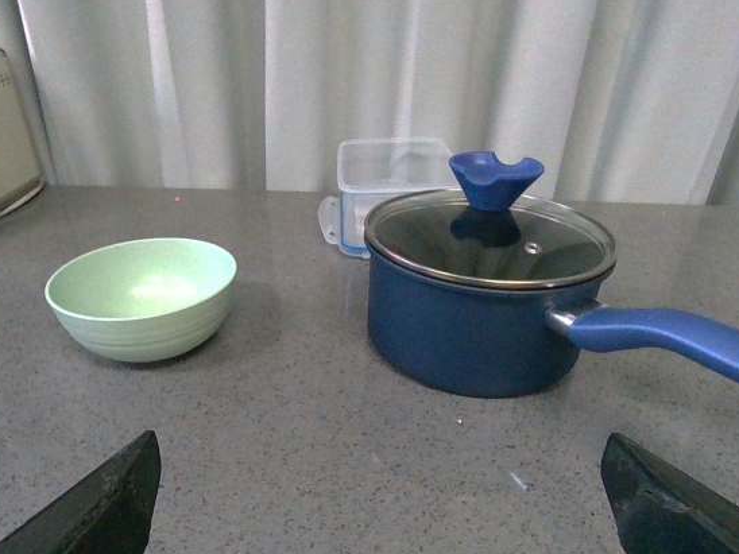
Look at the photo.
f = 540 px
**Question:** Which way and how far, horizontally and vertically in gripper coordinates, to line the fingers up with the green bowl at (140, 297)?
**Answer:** 159 millimetres to the left and 127 millimetres down

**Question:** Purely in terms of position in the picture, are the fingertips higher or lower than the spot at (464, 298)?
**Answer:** lower

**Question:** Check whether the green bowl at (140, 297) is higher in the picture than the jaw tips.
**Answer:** yes

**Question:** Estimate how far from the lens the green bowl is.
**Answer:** 433 millimetres

